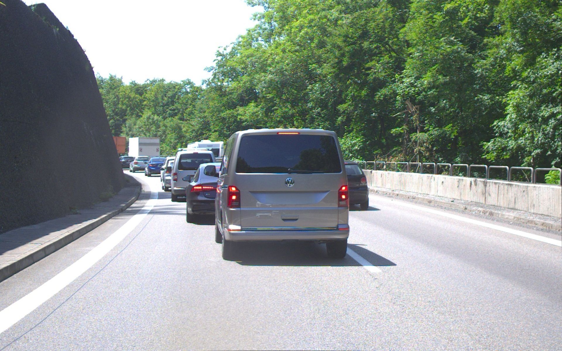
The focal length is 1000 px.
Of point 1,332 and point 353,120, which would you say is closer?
point 1,332

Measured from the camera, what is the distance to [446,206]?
29501mm

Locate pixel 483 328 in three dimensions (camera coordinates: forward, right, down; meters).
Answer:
(9.08, 1.85, 1.41)

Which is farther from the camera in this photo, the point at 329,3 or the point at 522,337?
the point at 329,3

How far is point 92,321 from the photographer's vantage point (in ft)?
30.7

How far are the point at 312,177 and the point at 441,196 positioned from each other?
19192 millimetres

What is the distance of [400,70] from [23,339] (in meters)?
49.5

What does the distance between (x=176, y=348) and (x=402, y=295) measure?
3.99 m

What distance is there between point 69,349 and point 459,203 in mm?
22403

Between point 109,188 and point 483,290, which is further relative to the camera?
point 109,188

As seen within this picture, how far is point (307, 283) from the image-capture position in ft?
40.4

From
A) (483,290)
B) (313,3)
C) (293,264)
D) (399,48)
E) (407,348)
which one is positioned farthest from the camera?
(313,3)

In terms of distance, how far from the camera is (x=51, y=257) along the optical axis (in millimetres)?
15248

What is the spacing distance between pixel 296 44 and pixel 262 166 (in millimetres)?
62388

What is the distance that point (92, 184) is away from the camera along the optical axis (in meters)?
28.9

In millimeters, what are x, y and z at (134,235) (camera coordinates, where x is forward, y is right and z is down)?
(19554, -2814, 1229)

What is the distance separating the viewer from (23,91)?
22006mm

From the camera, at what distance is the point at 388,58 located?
59676 mm

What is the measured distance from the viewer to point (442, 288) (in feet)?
39.1

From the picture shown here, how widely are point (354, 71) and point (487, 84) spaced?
76.1 ft

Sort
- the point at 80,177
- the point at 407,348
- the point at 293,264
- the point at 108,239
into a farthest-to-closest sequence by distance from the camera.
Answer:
1. the point at 80,177
2. the point at 108,239
3. the point at 293,264
4. the point at 407,348

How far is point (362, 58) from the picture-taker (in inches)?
2321

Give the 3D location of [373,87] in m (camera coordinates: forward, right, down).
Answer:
(62.48, 5.91, -5.23)
